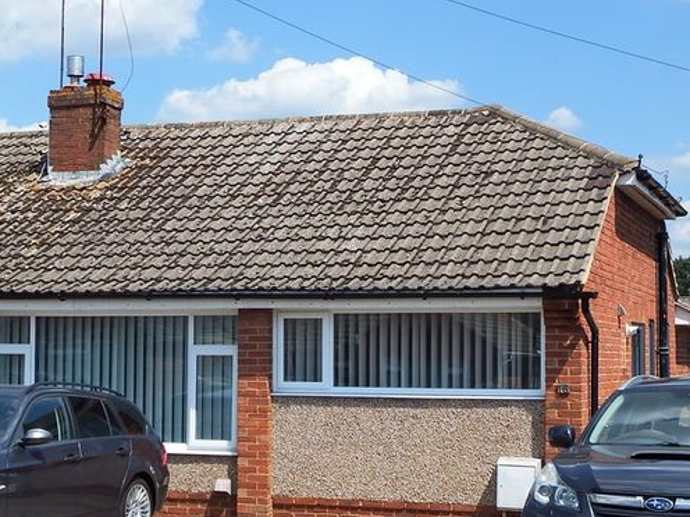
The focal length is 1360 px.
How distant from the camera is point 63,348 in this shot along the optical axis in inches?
609

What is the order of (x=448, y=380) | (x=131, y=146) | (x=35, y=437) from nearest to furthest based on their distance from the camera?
1. (x=35, y=437)
2. (x=448, y=380)
3. (x=131, y=146)

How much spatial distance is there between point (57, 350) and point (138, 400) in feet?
3.82

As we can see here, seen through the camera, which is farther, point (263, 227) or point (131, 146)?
point (131, 146)

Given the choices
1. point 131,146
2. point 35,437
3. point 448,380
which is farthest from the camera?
point 131,146

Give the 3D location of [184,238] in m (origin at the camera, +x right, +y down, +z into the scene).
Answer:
(-1.81, -0.23, 15.26)

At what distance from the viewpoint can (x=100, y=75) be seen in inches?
719

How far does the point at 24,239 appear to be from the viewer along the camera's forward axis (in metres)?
16.1

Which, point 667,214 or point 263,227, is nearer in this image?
point 263,227

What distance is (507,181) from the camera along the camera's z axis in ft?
49.6

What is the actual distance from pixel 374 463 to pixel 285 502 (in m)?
1.07

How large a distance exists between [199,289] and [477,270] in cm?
289

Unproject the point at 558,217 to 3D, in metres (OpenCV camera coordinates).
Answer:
(2.17, -0.41, 13.96)

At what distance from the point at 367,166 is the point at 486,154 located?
145 cm

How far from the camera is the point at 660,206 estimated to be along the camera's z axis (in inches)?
715

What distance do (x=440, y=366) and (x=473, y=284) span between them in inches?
44.8

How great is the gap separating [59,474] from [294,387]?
3.23 metres

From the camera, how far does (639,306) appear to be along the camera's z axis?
17.8 m

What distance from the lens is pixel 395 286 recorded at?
1325cm

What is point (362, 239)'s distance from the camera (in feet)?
47.3

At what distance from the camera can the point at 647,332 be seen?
1882cm

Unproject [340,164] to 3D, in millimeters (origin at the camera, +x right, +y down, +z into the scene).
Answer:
(-62, -1145, 16673)

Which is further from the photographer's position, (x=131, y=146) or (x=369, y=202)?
(x=131, y=146)
